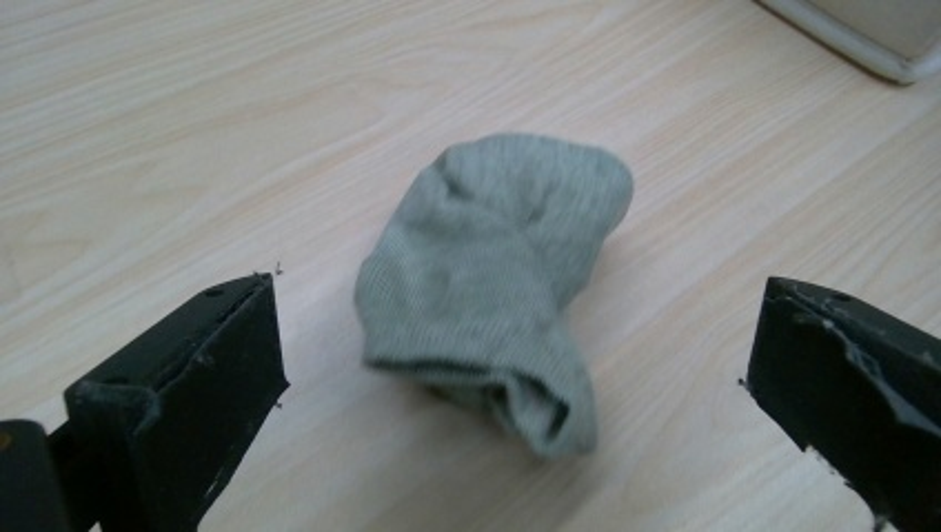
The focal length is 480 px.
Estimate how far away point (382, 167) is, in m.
0.184
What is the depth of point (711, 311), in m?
0.161
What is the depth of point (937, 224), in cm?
18.1
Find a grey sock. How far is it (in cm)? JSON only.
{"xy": [476, 271], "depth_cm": 12.0}
